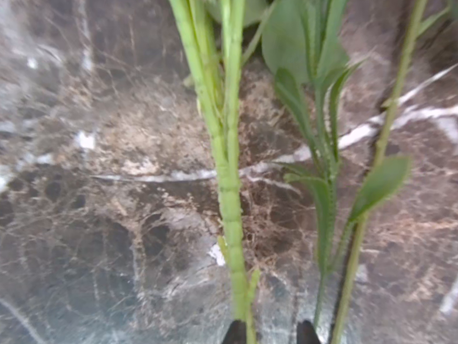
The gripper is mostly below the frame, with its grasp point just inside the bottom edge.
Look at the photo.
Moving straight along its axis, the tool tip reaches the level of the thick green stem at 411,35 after 8.4 centimeters.
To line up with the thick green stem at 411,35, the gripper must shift right.
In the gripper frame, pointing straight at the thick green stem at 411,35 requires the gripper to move up.
